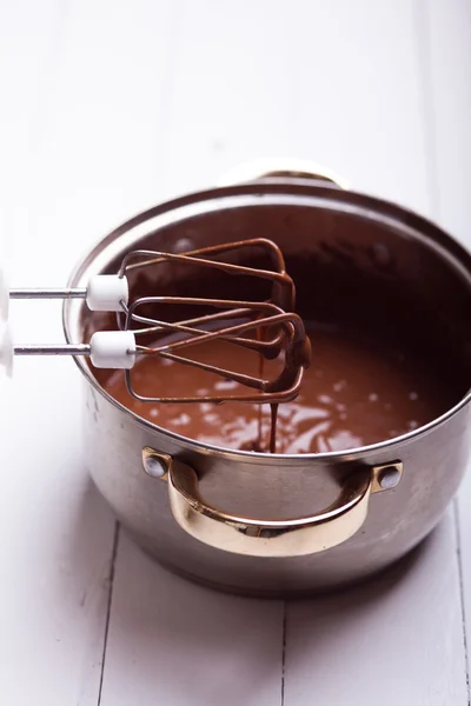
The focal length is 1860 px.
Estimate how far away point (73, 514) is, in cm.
97.3
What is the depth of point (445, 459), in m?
0.884
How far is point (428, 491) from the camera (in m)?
0.889
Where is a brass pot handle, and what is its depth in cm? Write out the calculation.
Pixel: (270, 530)
Edges: (171, 508), (366, 513)
Size in pixels = sqrt((366 - 171)^2 + (513 - 508)^2) = 195 px
Actual size: about 8.7 cm
Depth = focal length * actual size / size in pixels = 1860 * 8.7 / 195 = 83.0 cm
